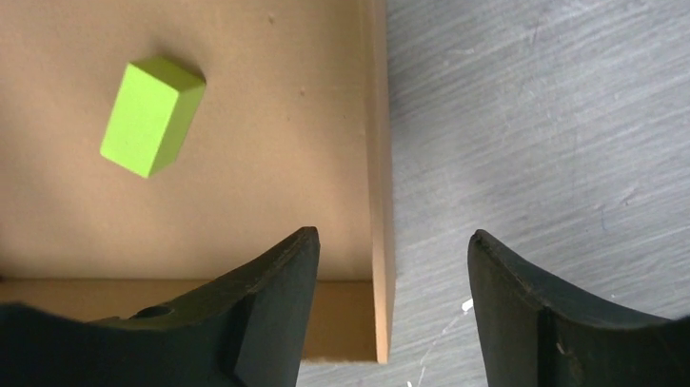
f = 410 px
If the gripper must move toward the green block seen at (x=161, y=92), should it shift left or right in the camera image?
Left
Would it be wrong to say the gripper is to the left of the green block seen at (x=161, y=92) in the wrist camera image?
Yes
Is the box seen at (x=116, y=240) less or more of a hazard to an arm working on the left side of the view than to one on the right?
More
